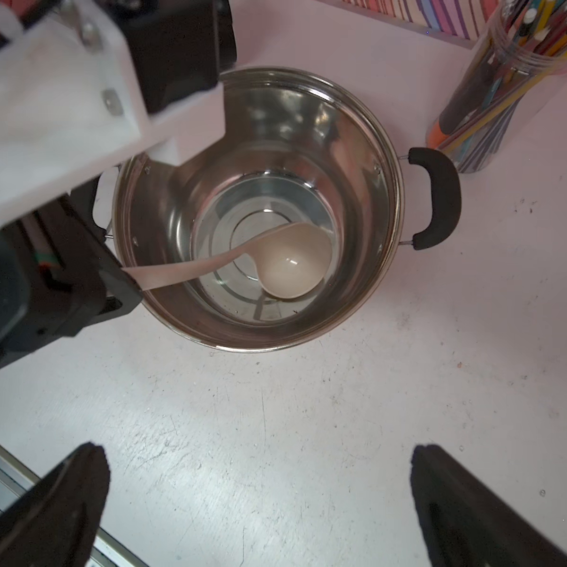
1. Give me the in-plane correction for aiming the gripper at the black handle near (x=433, y=160). Reply in plain English.
Slide 141 millimetres to the right and 55 millimetres up.
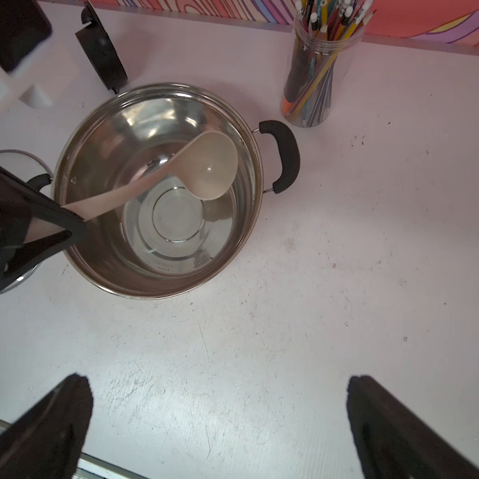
2. Give me the in-plane correction for aiming the gripper at the slim handle near (x=272, y=127). Reply in plain English.
Slide 56 millimetres to the right and 57 millimetres up.
